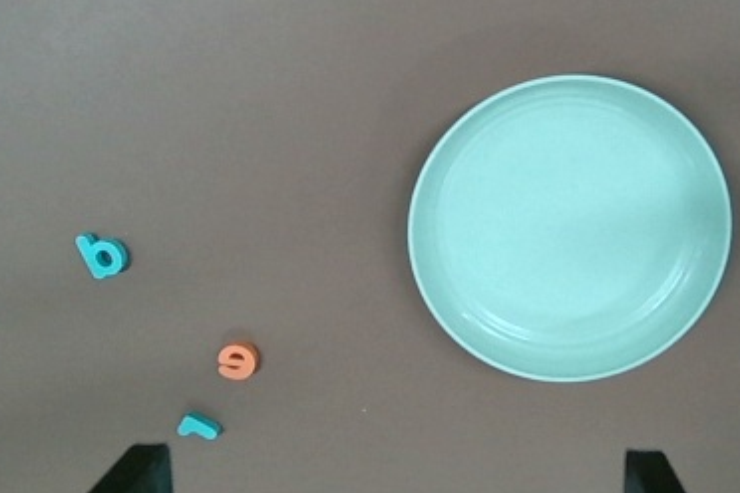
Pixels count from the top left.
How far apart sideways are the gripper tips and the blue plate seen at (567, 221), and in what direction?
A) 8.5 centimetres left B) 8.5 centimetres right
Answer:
B)
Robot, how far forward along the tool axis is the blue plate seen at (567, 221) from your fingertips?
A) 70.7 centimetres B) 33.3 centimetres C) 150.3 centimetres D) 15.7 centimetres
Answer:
B)
